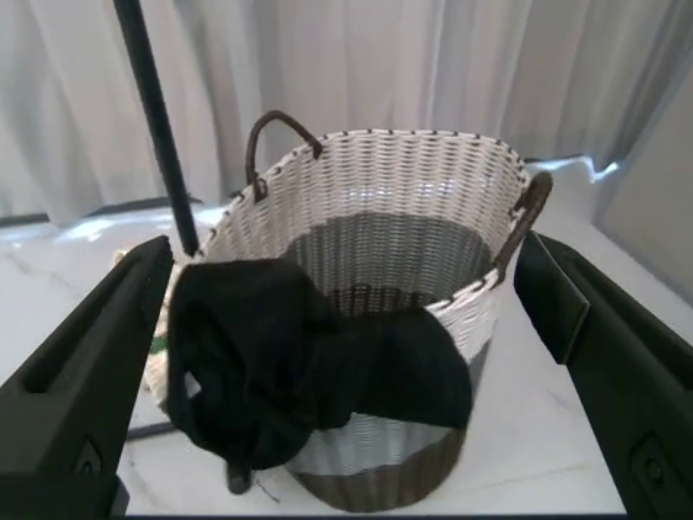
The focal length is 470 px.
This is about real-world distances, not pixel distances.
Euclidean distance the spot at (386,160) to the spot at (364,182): 0.048 m.
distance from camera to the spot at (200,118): 1.186 m.
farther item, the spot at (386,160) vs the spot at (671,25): The spot at (671,25).
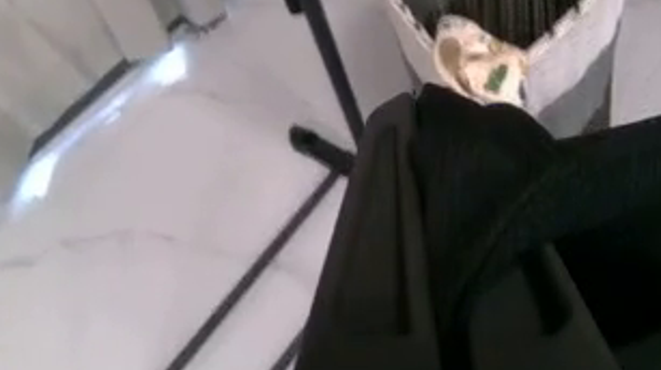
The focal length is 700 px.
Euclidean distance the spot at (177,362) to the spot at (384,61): 0.676 m.
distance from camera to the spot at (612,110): 1.191 m.
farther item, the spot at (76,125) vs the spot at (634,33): The spot at (76,125).
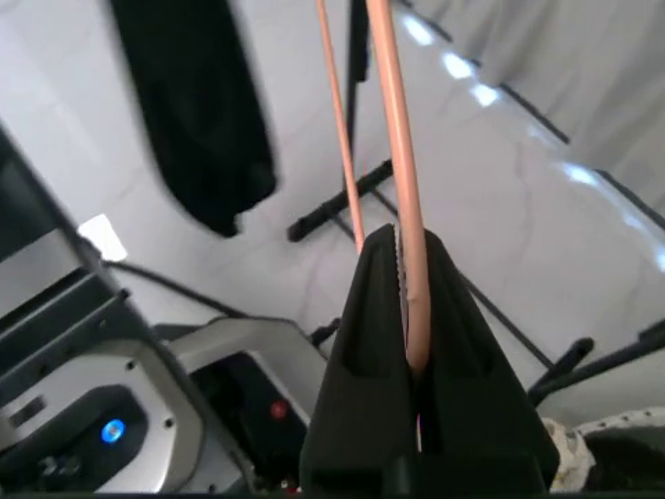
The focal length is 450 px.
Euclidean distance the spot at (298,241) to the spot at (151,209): 0.416 m.
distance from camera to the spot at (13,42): 1.537 m.
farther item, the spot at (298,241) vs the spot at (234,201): The spot at (298,241).
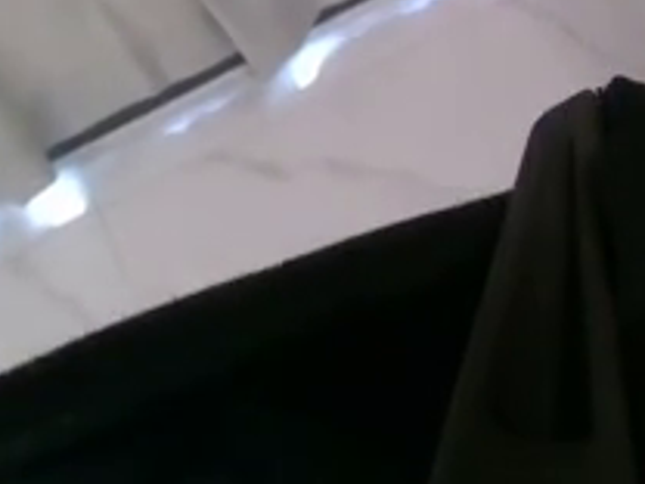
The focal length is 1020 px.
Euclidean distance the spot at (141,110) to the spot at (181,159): 0.102 m.
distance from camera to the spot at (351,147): 1.444 m.
